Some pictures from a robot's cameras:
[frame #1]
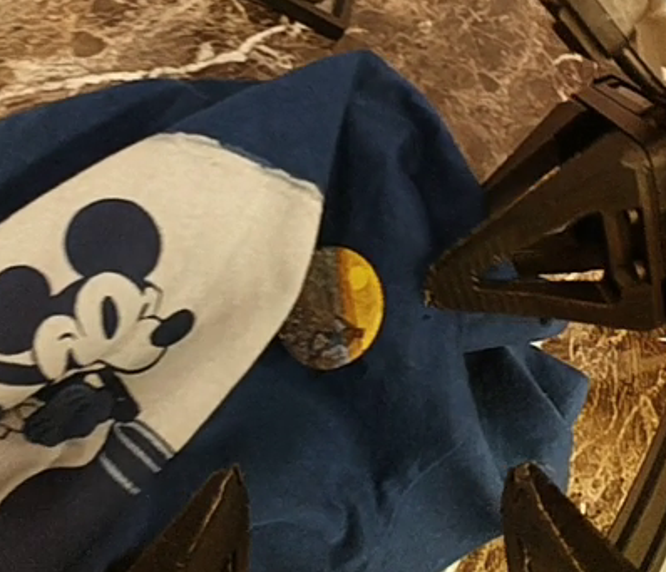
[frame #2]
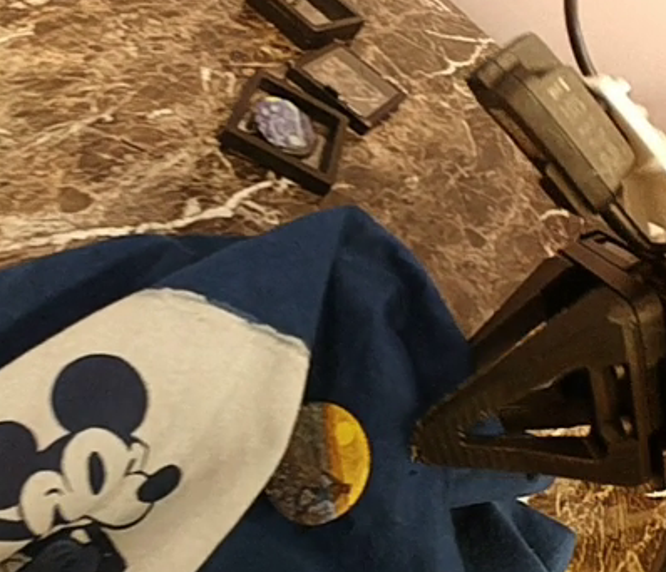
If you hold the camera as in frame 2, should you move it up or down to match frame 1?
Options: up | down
down

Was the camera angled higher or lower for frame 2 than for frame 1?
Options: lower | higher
higher

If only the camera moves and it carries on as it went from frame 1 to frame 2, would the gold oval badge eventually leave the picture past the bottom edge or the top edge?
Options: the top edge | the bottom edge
the bottom edge

